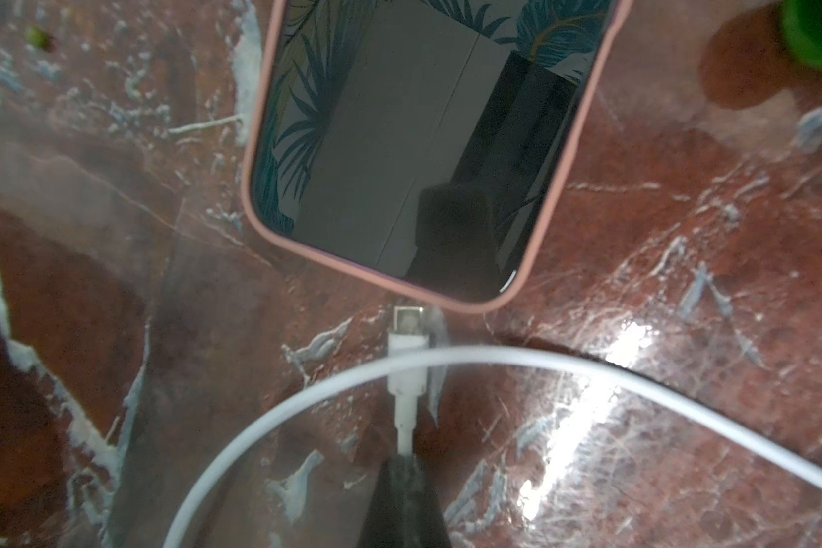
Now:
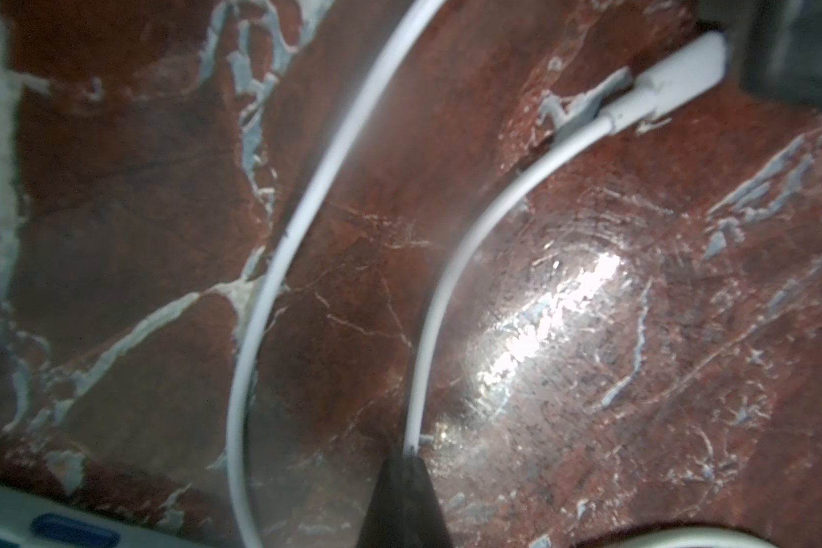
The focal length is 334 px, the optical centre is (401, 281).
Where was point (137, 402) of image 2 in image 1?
out of view
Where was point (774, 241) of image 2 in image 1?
[505, 543]
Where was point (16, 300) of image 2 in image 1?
out of view
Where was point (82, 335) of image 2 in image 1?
out of view
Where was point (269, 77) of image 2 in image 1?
[104, 510]
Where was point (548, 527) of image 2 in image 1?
out of view
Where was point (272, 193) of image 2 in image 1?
out of view
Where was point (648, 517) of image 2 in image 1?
out of view
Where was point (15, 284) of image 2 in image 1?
out of view
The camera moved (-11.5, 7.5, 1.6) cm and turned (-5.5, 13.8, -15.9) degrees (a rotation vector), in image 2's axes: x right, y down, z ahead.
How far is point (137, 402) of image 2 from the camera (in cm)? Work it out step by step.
Match in image 1: out of view, so can't triangulate
Depth ≈ 9.2 cm
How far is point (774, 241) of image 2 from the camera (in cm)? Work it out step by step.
Match in image 1: (505, 543)
Lens distortion: small, but non-square pixels can throw off triangulation
Depth ≈ 9.1 cm
